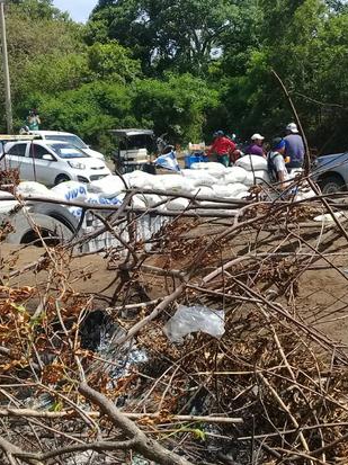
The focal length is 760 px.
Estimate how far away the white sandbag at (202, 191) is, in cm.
1070.3
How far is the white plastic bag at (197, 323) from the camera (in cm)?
407.8
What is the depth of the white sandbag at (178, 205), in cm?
946.1
